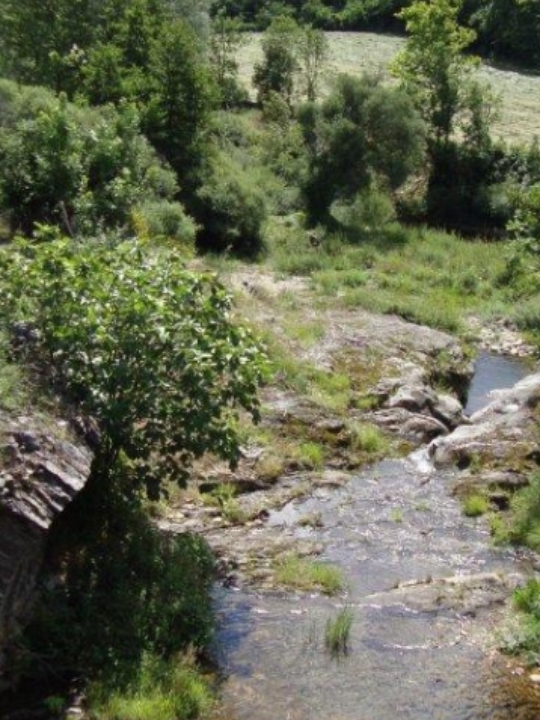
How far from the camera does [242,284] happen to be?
28371mm

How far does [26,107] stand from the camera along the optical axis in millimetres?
28352

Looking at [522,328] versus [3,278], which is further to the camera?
[522,328]

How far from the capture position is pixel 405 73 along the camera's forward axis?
41.9 metres

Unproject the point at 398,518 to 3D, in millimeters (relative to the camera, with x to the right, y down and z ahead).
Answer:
(1951, 2388, 15753)

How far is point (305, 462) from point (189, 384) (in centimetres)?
624

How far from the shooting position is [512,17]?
7253 centimetres

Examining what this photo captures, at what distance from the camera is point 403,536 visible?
15162 millimetres

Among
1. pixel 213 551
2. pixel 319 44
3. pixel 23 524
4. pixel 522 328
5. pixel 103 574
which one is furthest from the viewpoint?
pixel 319 44

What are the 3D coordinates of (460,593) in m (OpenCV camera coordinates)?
(2.42, 2.95, 13.18)

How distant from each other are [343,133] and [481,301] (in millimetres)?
10566

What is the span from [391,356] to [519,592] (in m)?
11.6

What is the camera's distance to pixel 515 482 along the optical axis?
16850 mm

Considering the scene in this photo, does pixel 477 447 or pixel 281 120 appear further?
pixel 281 120

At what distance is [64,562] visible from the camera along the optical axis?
453 inches

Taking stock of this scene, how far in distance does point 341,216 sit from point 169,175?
8943 millimetres

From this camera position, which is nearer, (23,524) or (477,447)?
(23,524)

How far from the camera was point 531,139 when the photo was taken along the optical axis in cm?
4457

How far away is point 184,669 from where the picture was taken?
10.7 metres

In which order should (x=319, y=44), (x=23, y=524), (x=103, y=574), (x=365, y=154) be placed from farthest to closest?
1. (x=319, y=44)
2. (x=365, y=154)
3. (x=103, y=574)
4. (x=23, y=524)

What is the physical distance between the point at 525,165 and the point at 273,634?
109 feet

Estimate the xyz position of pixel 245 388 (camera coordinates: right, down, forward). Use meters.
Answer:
(-0.29, 0.33, 12.32)

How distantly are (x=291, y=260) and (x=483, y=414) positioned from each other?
40.9 ft
